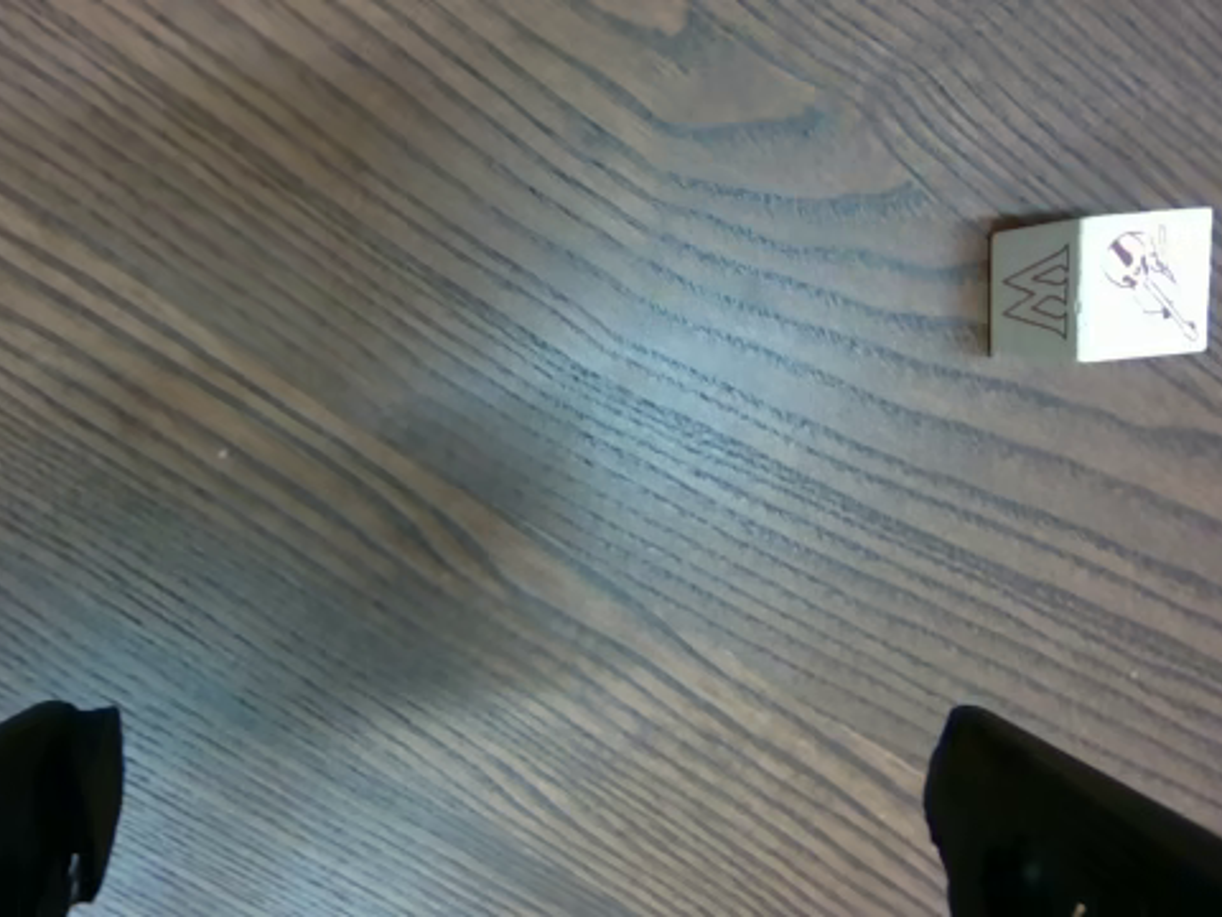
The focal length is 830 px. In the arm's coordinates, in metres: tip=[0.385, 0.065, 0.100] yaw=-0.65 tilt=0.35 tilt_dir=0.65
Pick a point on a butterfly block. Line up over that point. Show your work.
Butterfly block: at (1103, 278)
Going straight down, the gripper lands at: (446, 544)
Offset right in the image ≈ 0.139 m
Offset up in the image ≈ 0.063 m
Image right, in the arm's axes = (cos(yaw), sin(yaw)) = (cos(-0.65), sin(-0.65)) = (0.796, -0.605)
Image up, in the arm's axes = (-sin(yaw), cos(yaw)) = (0.605, 0.796)
Move = offset right × image right + offset up × image up = 0.139 × (0.796, -0.605) + 0.063 × (0.605, 0.796) = (0.149, -0.034) m
Goal = tip + move = (0.385, 0.065) + (0.149, -0.034) = (0.534, 0.031) m
Length of the move = √(0.149² + (-0.034)²) = 0.153 m
Lined up to begin with (within 0.02 m)? 0.153 ≥ 0.02, so no
